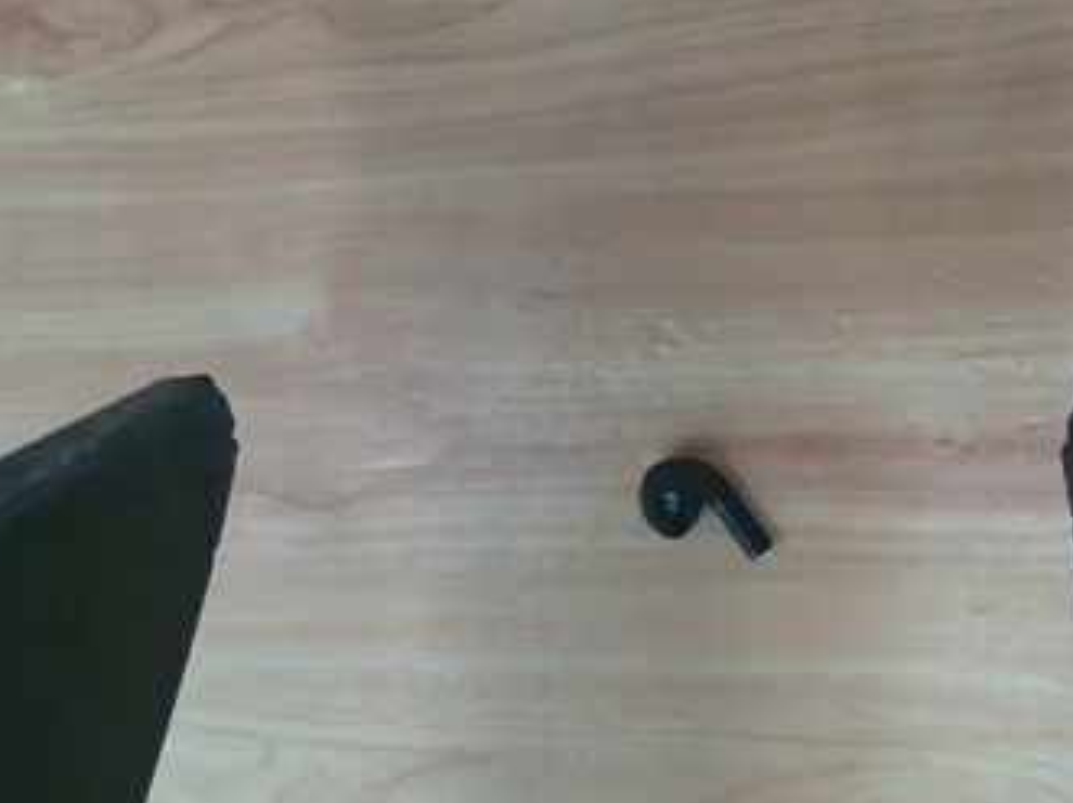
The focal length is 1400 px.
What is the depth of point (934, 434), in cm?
30.0
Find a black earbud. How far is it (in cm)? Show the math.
Pixel: (684, 486)
Opposite edges: (641, 486), (757, 517)
Size in pixels = sqrt((757 - 641)^2 + (517 - 486)^2) = 120 px
True size: about 2.6 cm
Depth = focal length * true size / size in pixels = 1400 * 2.6 / 120 = 30.3 cm
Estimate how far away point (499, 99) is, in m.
0.308
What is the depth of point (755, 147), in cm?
30.0
